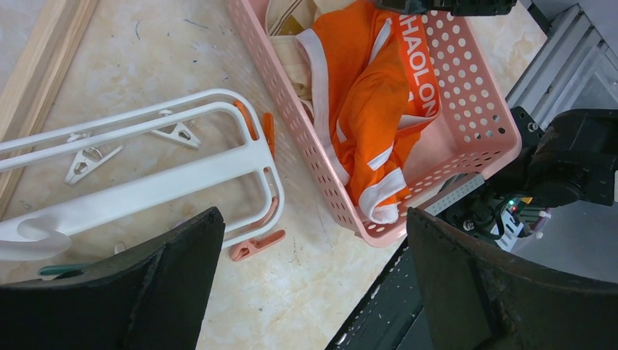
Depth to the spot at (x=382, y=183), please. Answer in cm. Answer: 26.8 cm from the camera.
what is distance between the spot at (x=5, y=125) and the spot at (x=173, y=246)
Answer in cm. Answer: Around 24.1 cm.
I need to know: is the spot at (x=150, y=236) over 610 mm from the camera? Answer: no
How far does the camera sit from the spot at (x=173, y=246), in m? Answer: I'd estimate 0.098 m.
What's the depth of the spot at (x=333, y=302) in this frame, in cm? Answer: 34.7 cm or so.
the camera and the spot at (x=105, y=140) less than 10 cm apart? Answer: no
